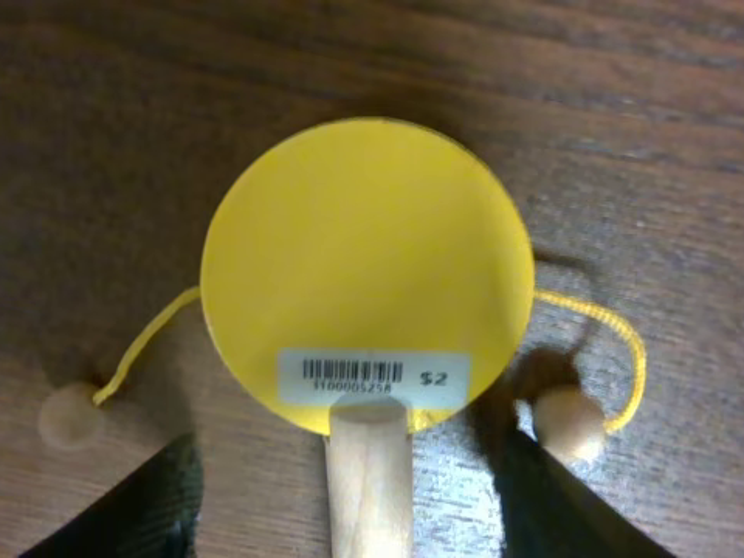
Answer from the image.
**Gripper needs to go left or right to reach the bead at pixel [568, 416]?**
Right

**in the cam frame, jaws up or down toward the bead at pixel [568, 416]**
Up

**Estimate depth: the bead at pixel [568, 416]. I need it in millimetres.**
90 mm

